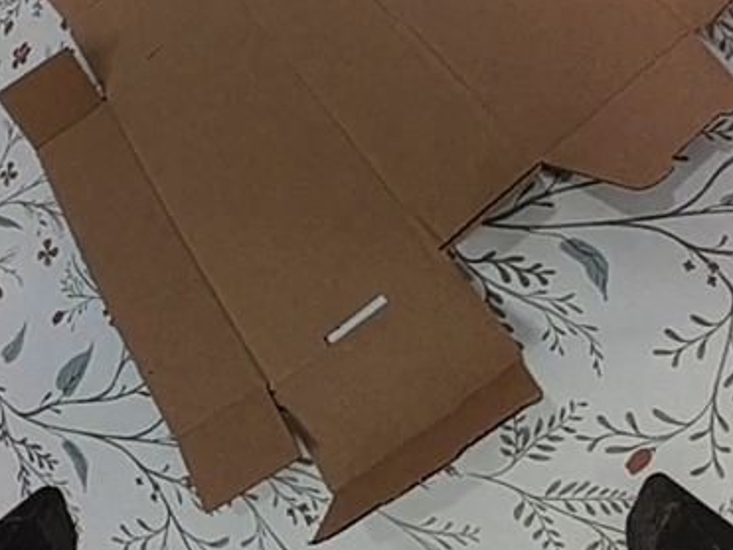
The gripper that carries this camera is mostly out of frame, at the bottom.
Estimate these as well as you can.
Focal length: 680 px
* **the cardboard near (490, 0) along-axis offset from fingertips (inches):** 9.1
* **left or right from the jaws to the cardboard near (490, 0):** right
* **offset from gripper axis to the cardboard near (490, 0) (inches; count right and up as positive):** 2.6, 1.5
